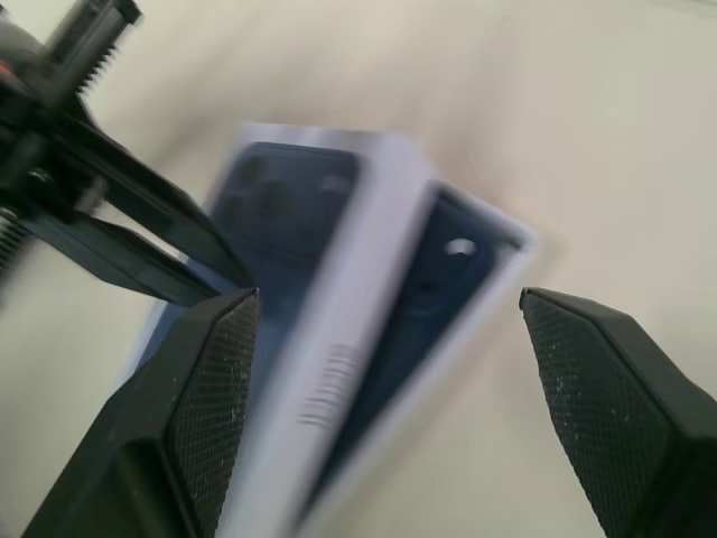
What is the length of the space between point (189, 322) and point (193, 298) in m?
0.06

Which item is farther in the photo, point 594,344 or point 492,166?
point 492,166

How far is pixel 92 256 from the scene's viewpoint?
0.13 meters

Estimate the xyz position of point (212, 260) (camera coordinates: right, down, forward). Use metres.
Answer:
(-0.046, -0.003, 0.146)

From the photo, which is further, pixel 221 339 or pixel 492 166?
pixel 492 166

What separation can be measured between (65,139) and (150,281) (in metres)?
0.06

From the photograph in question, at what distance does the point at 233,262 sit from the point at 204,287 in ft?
0.05

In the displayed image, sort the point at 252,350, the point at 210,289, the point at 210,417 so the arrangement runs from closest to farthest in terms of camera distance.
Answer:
the point at 210,417 < the point at 252,350 < the point at 210,289

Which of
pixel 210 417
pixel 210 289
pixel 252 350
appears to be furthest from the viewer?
pixel 210 289

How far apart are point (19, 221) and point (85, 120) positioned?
0.04 meters

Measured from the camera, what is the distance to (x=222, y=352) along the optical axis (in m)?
0.07

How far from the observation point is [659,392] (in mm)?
60

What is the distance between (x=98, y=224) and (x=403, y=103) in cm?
14.1

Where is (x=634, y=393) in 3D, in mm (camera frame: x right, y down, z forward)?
(40, 18, 62)

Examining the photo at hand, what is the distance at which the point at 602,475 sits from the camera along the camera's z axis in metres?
0.07

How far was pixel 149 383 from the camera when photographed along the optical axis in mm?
62

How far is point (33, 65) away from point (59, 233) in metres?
0.06

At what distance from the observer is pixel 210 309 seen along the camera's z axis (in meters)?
0.08

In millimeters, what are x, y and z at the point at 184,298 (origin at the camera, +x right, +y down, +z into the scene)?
(-50, 9, 130)

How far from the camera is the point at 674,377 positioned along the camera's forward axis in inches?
2.52

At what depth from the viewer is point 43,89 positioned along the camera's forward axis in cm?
13.9

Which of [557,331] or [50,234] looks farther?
[50,234]

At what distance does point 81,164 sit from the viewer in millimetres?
143
